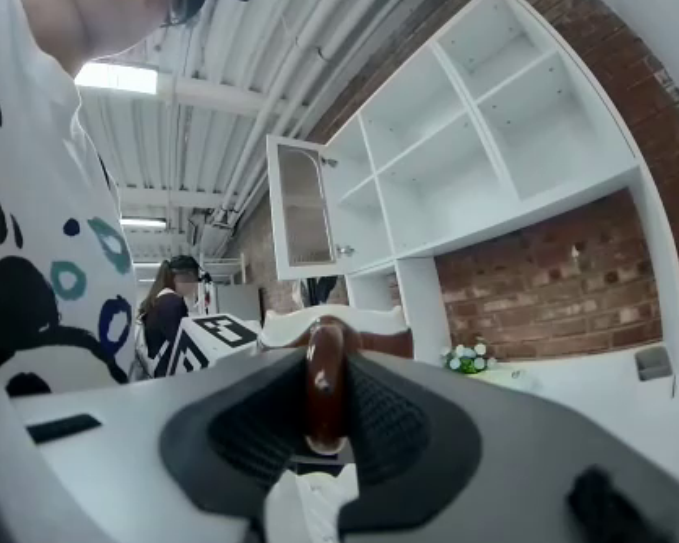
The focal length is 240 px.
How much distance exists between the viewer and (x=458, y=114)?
22.47 inches

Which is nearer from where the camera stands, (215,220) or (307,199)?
(307,199)

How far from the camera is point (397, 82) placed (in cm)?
75.9

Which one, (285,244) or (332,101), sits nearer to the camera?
(285,244)

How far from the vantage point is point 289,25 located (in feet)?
3.81

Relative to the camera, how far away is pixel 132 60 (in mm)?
1028

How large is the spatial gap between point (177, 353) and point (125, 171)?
3.75 meters

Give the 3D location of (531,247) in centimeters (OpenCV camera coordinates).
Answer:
(65.4, -5.6, 71.8)

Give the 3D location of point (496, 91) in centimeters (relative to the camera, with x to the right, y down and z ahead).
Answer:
(42.3, -44.7, 47.2)

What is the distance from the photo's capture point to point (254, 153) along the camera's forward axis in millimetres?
2103

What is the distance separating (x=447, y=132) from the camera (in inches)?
25.43

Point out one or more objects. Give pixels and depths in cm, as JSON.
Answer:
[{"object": "brown handle", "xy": [324, 382], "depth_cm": 10.4}]

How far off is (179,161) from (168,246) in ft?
6.80

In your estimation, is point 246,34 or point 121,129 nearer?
point 246,34

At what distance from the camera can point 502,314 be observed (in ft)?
2.71

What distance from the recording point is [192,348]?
184mm

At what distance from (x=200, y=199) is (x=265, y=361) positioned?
405.3 cm

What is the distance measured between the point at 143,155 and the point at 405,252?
10.533ft
